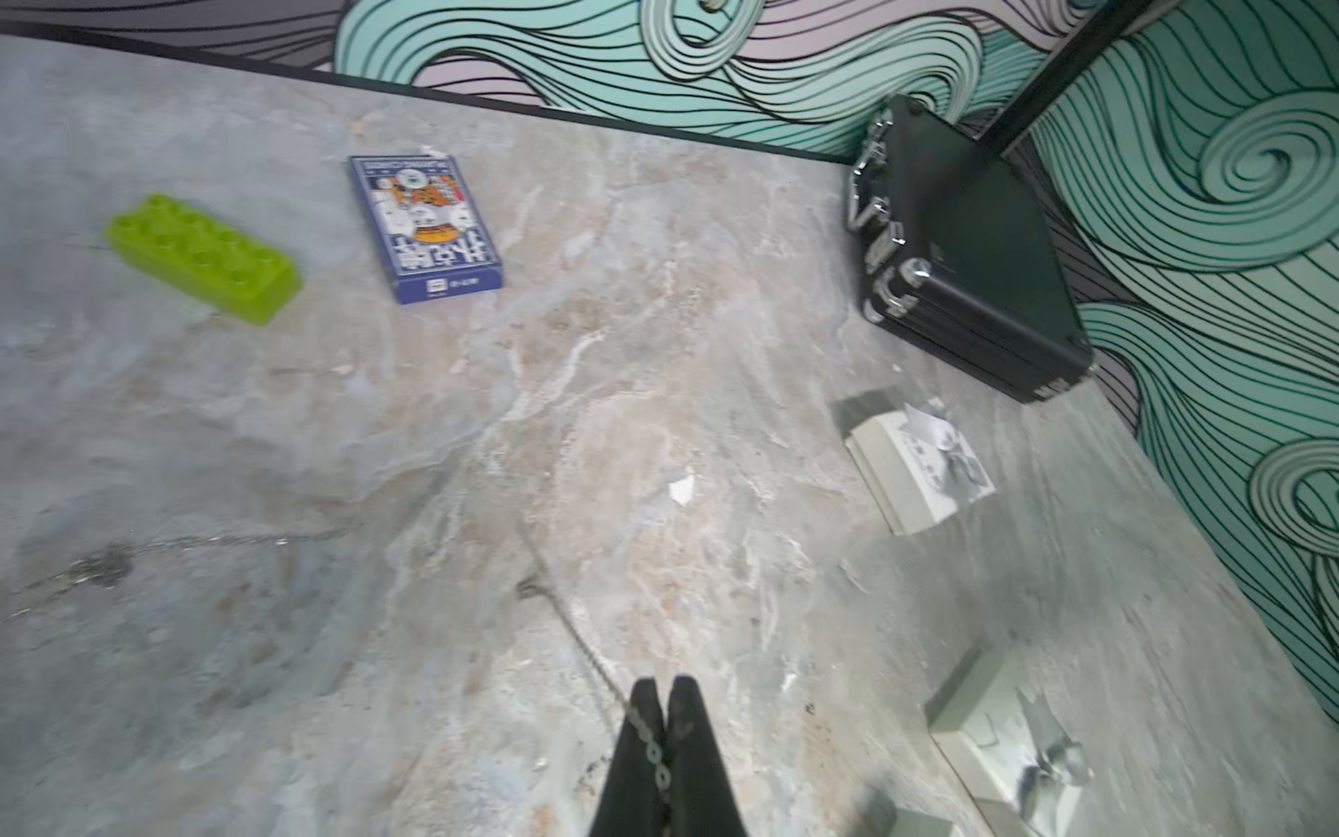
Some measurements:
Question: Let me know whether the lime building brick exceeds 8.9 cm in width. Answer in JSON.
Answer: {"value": false}

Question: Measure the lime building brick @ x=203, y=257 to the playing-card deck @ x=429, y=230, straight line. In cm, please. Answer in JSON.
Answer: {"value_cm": 10.0}

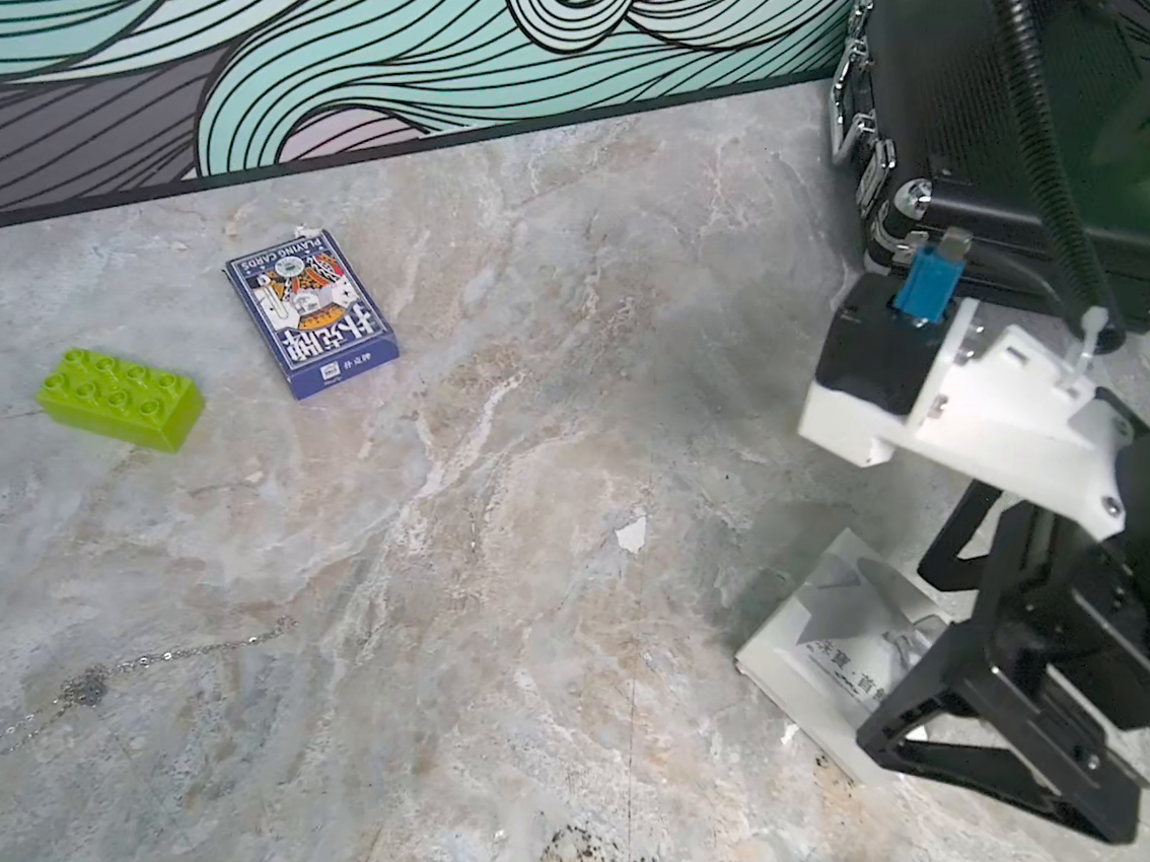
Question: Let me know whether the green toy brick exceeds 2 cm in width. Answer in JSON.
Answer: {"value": true}

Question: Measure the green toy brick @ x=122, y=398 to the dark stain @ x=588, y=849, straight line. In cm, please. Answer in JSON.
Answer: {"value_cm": 29.2}

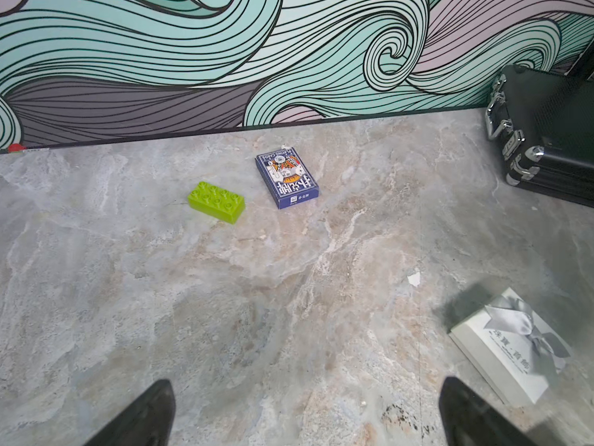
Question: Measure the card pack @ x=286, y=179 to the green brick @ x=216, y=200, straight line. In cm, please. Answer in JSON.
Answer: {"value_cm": 9.7}

